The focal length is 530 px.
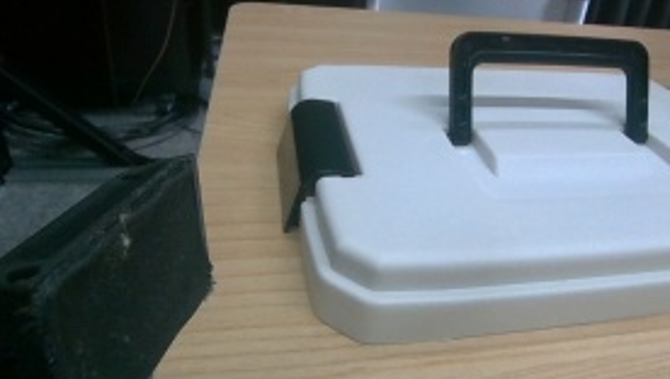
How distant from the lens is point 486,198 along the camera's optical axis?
19.2cm

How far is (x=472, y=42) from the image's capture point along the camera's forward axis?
0.761 ft

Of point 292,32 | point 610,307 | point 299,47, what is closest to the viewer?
point 610,307

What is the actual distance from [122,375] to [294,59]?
1.111ft

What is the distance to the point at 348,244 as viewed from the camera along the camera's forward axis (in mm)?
169

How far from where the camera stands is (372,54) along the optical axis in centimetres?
41.5

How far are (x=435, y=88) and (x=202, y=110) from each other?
1.562 m

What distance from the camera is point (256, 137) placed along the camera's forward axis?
0.930 ft

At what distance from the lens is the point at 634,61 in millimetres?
241

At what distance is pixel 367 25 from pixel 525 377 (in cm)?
39.3

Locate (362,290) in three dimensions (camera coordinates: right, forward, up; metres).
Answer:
(0.009, 0.166, -0.031)

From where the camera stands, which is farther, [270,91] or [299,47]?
[299,47]

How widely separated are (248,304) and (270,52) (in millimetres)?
261

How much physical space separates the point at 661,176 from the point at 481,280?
0.121m

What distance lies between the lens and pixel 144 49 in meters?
1.576

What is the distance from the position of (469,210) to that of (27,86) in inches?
54.52

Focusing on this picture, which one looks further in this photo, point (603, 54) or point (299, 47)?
point (299, 47)

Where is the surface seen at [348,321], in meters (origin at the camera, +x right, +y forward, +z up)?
(0.005, 0.170, -0.042)

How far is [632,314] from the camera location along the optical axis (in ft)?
0.584

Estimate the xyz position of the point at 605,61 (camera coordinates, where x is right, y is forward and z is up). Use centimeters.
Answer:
(13.3, 24.2, 6.3)

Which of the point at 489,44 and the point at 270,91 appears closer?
the point at 489,44

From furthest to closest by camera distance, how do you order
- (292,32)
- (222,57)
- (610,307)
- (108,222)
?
1. (292,32)
2. (222,57)
3. (610,307)
4. (108,222)

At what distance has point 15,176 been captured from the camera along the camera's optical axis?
1.409m
